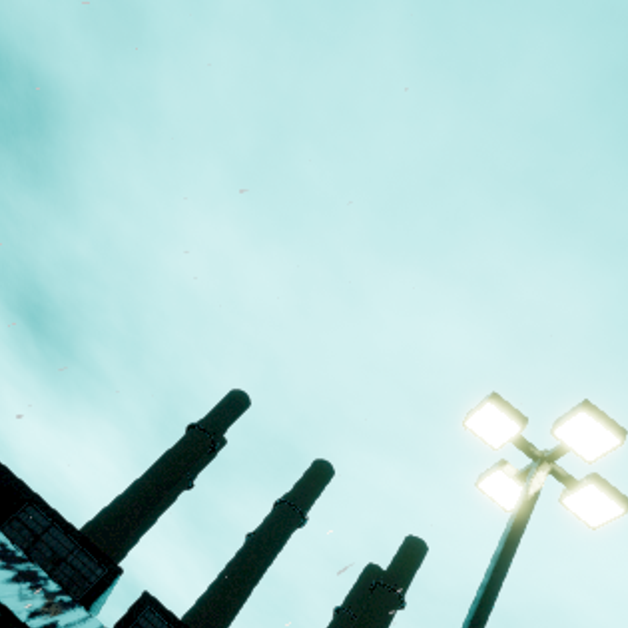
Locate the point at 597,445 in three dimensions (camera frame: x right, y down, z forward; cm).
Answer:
(374, 178, 846)

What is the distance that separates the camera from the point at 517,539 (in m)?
7.99

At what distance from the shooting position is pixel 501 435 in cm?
921

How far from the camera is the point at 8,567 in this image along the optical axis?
16427 mm

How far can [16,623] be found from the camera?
510 inches

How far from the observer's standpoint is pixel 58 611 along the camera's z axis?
16285 mm

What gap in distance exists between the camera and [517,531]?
8072mm

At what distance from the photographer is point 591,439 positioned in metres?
8.46

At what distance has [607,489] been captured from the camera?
8.82 metres

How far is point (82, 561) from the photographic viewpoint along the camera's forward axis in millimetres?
22810

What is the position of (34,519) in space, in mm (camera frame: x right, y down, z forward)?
(-10543, 7784, 23078)
